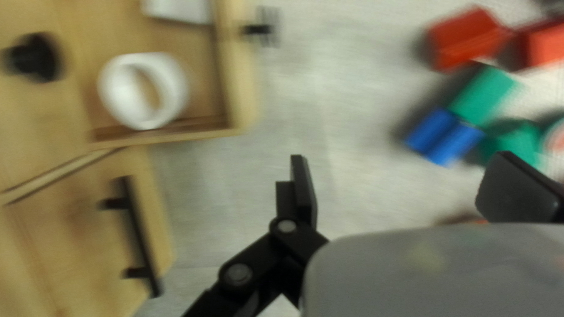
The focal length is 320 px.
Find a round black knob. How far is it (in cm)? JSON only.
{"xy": [35, 57], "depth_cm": 19.2}
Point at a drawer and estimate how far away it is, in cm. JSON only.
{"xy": [245, 87], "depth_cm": 23.6}
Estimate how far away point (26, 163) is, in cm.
20.4
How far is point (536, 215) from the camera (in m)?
0.119
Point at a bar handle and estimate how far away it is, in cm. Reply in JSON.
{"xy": [138, 237], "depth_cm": 28.5}
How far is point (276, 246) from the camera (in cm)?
10.3
